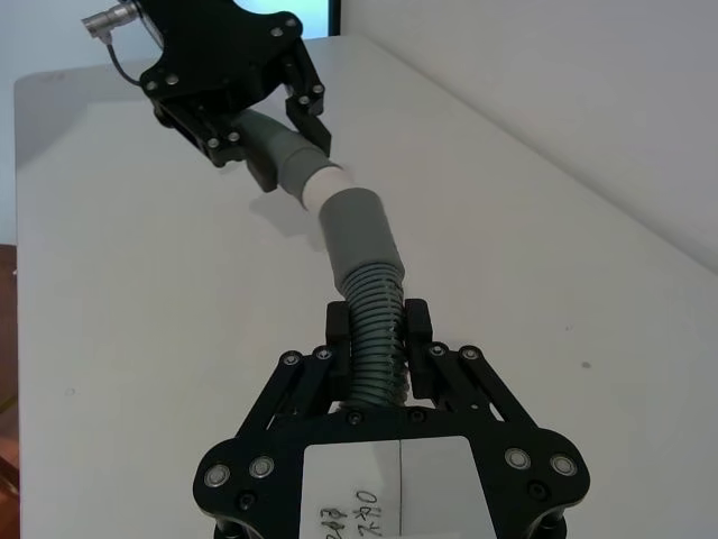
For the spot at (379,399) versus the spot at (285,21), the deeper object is the spot at (285,21).
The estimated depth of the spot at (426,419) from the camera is 4.8 inches.
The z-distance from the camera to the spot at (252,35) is 8.8 inches.
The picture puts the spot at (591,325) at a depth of 12.5 inches.
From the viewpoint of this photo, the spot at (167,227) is 15.1 inches away.
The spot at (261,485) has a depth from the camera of 4.1 inches.
